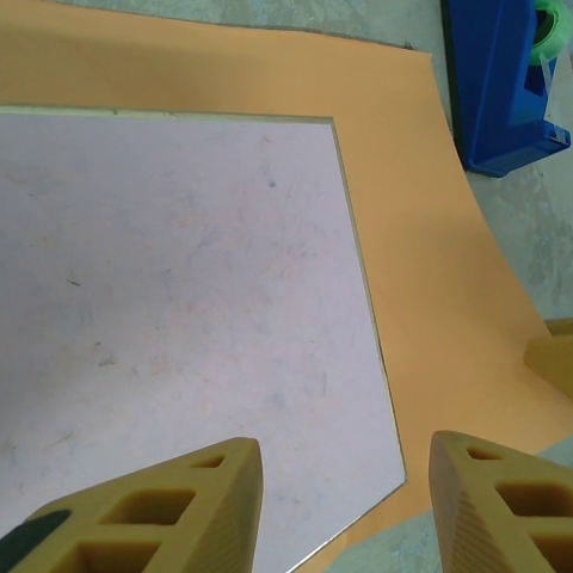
Operator: If we want the gripper farther from the paper at (438, 288), do we nudge it right or left?
Robot: Left
Operator: Which horizontal direction should the box at (494, 102) be moved so that it is in the centre of the image, not off to one side?
Robot: Left
Operator: If someone slid the paper at (438, 288) over to the box at (494, 102), would it travel up or down in the frame?
Robot: Up
